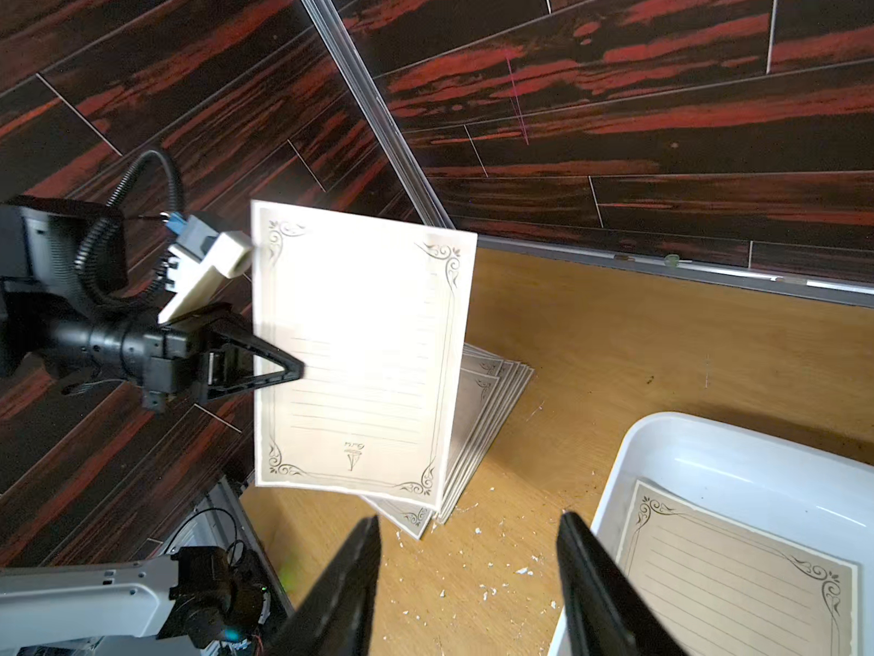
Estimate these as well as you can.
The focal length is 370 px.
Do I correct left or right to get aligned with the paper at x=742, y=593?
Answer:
right
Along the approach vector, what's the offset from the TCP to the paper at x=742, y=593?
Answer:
0.141 m
